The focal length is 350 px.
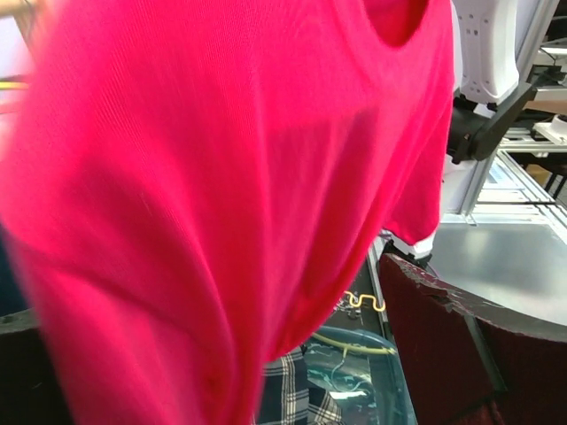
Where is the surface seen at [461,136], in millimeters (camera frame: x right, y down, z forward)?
(262, -117, 510)

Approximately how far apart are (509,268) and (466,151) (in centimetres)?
45.7

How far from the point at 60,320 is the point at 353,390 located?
60.8 centimetres

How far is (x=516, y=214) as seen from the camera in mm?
975

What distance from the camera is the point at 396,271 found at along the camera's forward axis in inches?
5.06

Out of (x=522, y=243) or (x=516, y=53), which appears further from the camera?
(x=522, y=243)

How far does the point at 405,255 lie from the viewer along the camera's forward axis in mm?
646

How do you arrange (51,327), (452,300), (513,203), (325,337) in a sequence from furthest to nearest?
(513,203), (325,337), (452,300), (51,327)

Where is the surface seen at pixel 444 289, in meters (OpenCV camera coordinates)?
(0.046, 0.021, 0.100)

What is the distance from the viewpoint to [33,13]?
417mm

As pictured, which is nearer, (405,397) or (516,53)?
(405,397)

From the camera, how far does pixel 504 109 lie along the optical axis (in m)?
0.49

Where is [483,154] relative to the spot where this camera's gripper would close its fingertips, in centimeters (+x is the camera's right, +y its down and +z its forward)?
(29.9, -11.1, 36.4)

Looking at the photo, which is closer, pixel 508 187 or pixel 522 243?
pixel 522 243

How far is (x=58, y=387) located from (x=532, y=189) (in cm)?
129.6

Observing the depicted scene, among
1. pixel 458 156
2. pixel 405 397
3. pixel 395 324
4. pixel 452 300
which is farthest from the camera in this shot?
pixel 405 397

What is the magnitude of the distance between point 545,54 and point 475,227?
46.2cm

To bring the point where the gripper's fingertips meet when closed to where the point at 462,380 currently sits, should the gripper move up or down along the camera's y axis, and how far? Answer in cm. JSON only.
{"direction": "down", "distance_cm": 2.0}

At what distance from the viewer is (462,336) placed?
81 millimetres

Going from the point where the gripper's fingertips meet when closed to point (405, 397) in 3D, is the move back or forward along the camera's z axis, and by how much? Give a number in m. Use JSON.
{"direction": "forward", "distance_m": 0.427}

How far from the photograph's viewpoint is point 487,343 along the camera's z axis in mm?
71

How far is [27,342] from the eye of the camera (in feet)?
0.20

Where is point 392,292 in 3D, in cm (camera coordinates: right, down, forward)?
(4.1, 3.0, 13.2)

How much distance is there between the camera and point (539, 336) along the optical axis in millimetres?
60

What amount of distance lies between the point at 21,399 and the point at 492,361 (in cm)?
9.0

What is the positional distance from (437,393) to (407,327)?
2.5 centimetres

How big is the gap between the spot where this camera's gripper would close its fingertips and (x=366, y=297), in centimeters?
63.0
